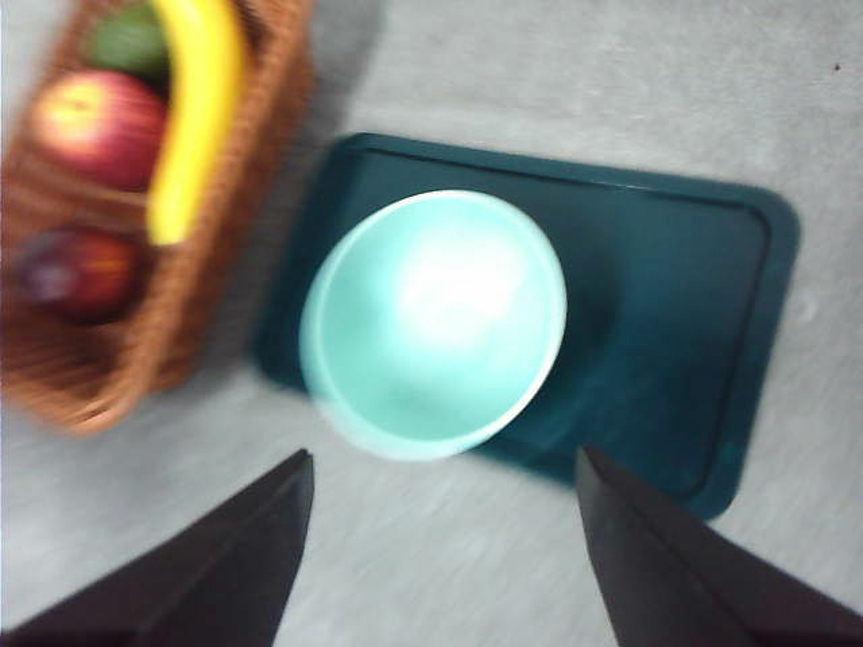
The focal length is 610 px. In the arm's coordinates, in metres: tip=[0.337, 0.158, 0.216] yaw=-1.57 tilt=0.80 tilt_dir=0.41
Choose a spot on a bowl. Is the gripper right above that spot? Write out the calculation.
Bowl: pixel (432, 324)
Where the gripper would land: (588, 512)
Error right in the image ≈ -0.075 m
Error up in the image ≈ 0.098 m
Image right, in the arm's axes = (cos(yaw), sin(yaw)) = (cos(-1.57), sin(-1.57)) = (0.001, -1.000)
Image up, in the arm's axes = (-sin(yaw), cos(yaw)) = (1.000, 0.001)
Move = error right * image right + error up * image up = -0.075 * (0.001, -1.000) + 0.098 * (1.000, 0.001) = (0.098, 0.075) m
Target = tip + move = (0.337, 0.158) + (0.098, 0.075) = (0.435, 0.233) m
Length of the move = sqrt(0.098^2 + 0.075^2) = 0.123 m
Lined up (within 0.02 m)? 0.123 >= 0.02, so no
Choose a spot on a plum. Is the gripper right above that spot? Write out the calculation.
Plum: pixel (74, 268)
Where the gripper would land: (588, 512)
Error right in the image ≈ -0.265 m
Error up in the image ≈ 0.129 m
Image right, in the arm's axes = (cos(yaw), sin(yaw)) = (cos(-1.57), sin(-1.57)) = (0.001, -1.000)
Image up, in the arm's axes = (-sin(yaw), cos(yaw)) = (1.000, 0.001)
Move = error right * image right + error up * image up = -0.265 * (0.001, -1.000) + 0.129 * (1.000, 0.001) = (0.129, 0.265) m
Target = tip + move = (0.337, 0.158) + (0.129, 0.265) = (0.466, 0.423) m
Length of the move = sqrt(0.129^2 + 0.265^2) = 0.295 m
Lined up (within 0.02 m)? 0.295 >= 0.02, so no
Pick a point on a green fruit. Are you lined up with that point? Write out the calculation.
Green fruit: pixel (130, 41)
Where the gripper would land: (588, 512)
Error right in the image ≈ -0.248 m
Error up in the image ≈ 0.278 m
Image right, in the arm's axes = (cos(yaw), sin(yaw)) = (cos(-1.57), sin(-1.57)) = (0.001, -1.000)
Image up, in the arm's axes = (-sin(yaw), cos(yaw)) = (1.000, 0.001)
Move = error right * image right + error up * image up = -0.248 * (0.001, -1.000) + 0.278 * (1.000, 0.001) = (0.278, 0.248) m
Target = tip + move = (0.337, 0.158) + (0.278, 0.248) = (0.615, 0.406) m
Length of the move = sqrt(0.278^2 + 0.248^2) = 0.373 m
Lined up (within 0.02 m)? 0.373 >= 0.02, so no
